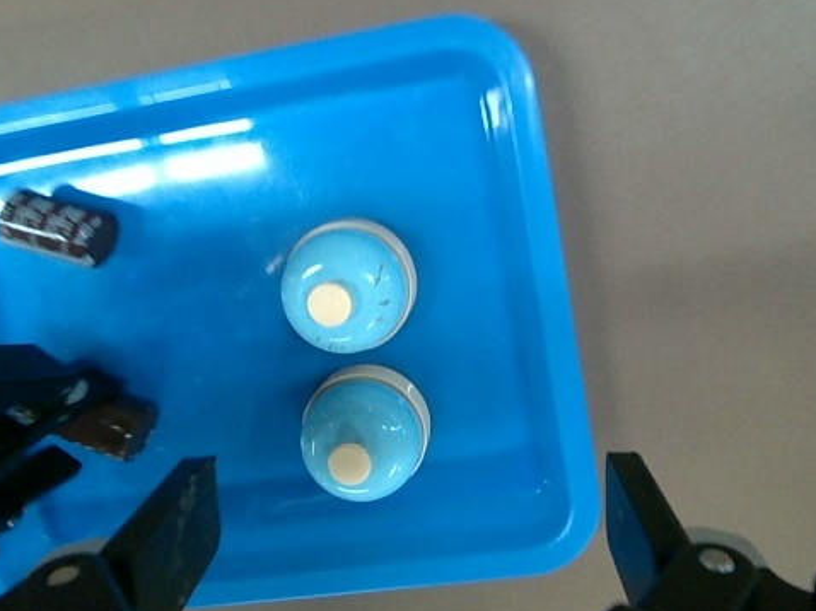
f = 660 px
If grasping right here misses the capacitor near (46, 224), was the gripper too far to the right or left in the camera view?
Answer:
Right.
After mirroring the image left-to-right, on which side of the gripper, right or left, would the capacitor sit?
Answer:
Right.
